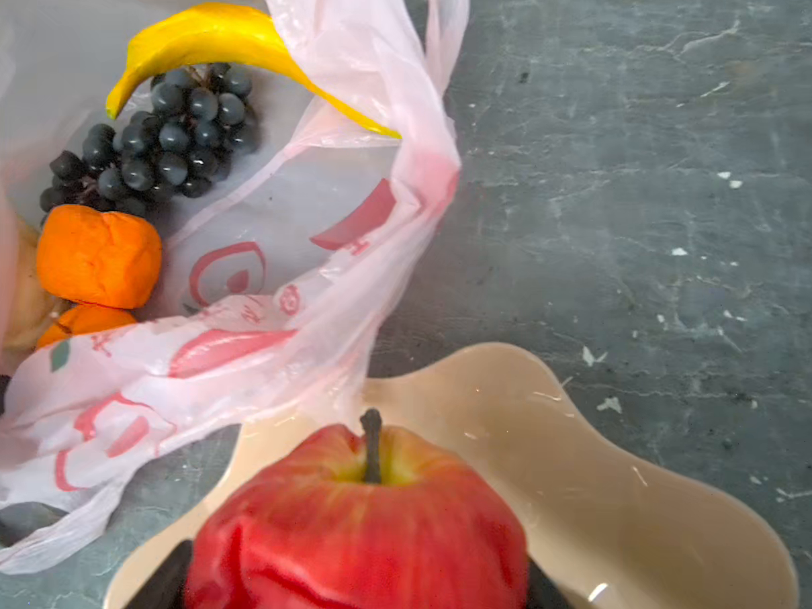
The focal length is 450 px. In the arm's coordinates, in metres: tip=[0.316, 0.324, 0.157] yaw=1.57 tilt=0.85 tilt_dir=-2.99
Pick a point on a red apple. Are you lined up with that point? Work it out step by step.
Red apple: at (356, 593)
Going straight down, the gripper lands at: (347, 562)
Error right in the picture ≈ 0.007 m
Error up in the picture ≈ 0.000 m
Picture right, in the arm's axes = (cos(yaw), sin(yaw)) = (cos(1.57), sin(1.57)) = (0.001, 1.000)
Picture up, in the arm's axes = (-sin(yaw), cos(yaw)) = (-1.000, 0.001)
Move = error right * picture right + error up * picture up = 0.007 * (0.001, 1.000) + 0.000 * (-1.000, 0.001) = (0.000, 0.007) m
Goal = tip + move = (0.316, 0.324) + (0.000, 0.007) = (0.316, 0.331) m
Distance to move = sqrt(0.000^2 + 0.007^2) = 0.007 m
Lined up (within 0.02 m)? 0.007 < 0.02, so yes
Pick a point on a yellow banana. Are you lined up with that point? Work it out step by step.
Yellow banana: at (217, 31)
Going straight down, the gripper lands at: (347, 562)
Error right in the picture ≈ -0.086 m
Error up in the picture ≈ 0.241 m
Picture right, in the arm's axes = (cos(yaw), sin(yaw)) = (cos(1.57), sin(1.57)) = (0.001, 1.000)
Picture up, in the arm's axes = (-sin(yaw), cos(yaw)) = (-1.000, 0.001)
Move = error right * picture right + error up * picture up = -0.086 * (0.001, 1.000) + 0.241 * (-1.000, 0.001) = (-0.241, -0.086) m
Goal = tip + move = (0.316, 0.324) + (-0.241, -0.086) = (0.075, 0.238) m
Distance to move = sqrt((-0.241)^2 + (-0.086)^2) = 0.256 m
Lined up (within 0.02 m)? 0.256 >= 0.02, so no
